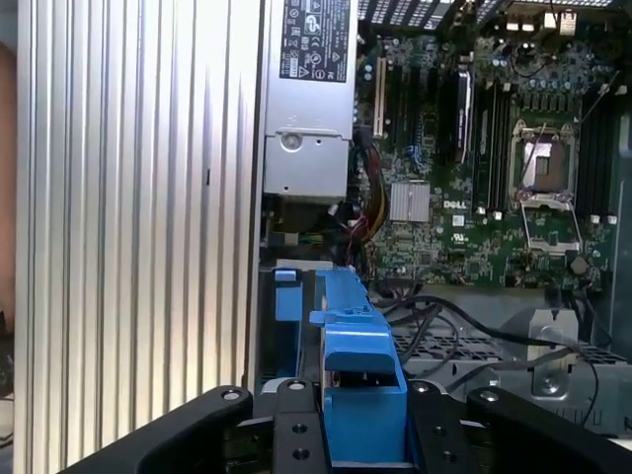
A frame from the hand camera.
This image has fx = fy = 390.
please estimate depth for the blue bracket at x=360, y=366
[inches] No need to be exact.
The blue bracket at x=360, y=366 sits about 4 in away.
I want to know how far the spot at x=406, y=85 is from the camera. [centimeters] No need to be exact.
Depth: 45 cm.
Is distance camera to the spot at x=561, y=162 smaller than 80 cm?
Yes.
